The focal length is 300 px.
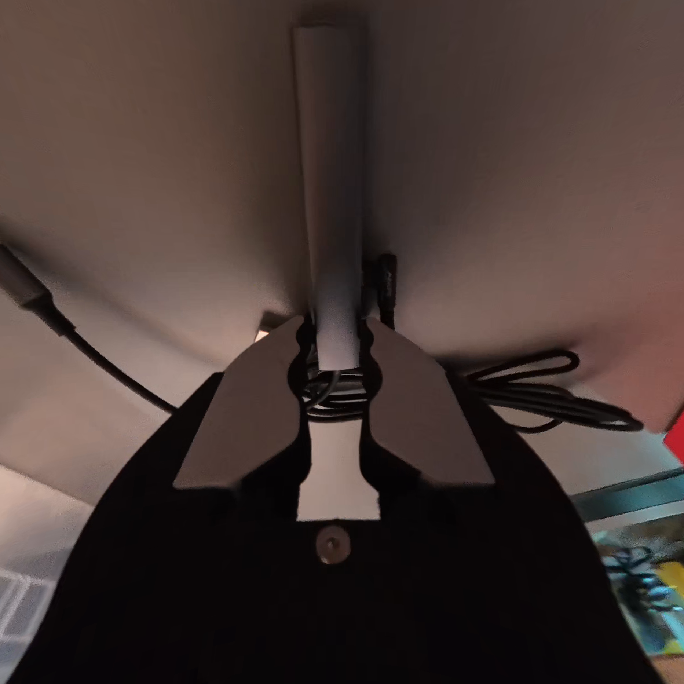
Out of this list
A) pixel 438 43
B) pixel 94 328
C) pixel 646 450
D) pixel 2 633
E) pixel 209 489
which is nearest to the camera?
pixel 209 489

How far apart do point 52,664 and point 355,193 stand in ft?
0.40

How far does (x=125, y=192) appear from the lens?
103mm

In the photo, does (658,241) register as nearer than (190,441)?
No

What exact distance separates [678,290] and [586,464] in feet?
0.64

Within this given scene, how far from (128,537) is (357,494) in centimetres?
25.0

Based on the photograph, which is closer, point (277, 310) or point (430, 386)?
point (430, 386)

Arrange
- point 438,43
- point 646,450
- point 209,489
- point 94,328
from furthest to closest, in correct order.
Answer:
point 646,450, point 94,328, point 438,43, point 209,489

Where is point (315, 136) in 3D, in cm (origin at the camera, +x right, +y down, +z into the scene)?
(-0.9, -6.4, 9.0)

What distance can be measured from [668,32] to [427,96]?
7.6 cm

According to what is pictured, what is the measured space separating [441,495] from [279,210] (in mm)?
107

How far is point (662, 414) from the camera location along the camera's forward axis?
9.44 inches

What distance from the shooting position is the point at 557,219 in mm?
128

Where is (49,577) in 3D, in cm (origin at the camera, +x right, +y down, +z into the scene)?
(-19.1, 15.3, 19.1)

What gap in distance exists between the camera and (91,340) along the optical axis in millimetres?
139

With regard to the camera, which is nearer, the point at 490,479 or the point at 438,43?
the point at 490,479

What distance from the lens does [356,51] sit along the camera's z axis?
8.2cm

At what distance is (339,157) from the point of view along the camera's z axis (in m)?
0.09

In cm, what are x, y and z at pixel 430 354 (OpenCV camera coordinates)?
(5.0, 0.7, 17.1)

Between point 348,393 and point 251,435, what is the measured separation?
0.345 feet

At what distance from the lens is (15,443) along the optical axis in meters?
0.18

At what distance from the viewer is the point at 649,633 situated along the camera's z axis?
12.126 feet

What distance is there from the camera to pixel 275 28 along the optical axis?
8.2 cm
